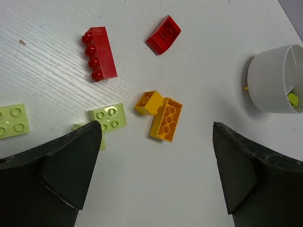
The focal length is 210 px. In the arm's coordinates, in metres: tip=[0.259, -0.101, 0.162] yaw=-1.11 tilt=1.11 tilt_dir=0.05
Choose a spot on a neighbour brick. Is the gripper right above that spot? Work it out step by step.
Neighbour brick: at (98, 53)
Where the gripper would land: (87, 123)
Error right in the picture ≈ -0.002 m
Error up in the picture ≈ 0.085 m
Picture right, in the arm's axes = (cos(yaw), sin(yaw)) = (cos(-1.11), sin(-1.11)) = (0.445, -0.896)
Picture up, in the arm's axes = (-sin(yaw), cos(yaw)) = (0.896, 0.445)
Move = error right * picture right + error up * picture up = -0.002 * (0.445, -0.896) + 0.085 * (0.896, 0.445) = (0.075, 0.040) m
New position = tip + move = (0.259, -0.101) + (0.075, 0.040) = (0.334, -0.061) m
Length of the move = sqrt(0.075^2 + 0.040^2) = 0.085 m
Lined up (within 0.02 m)? 0.085 >= 0.02, so no
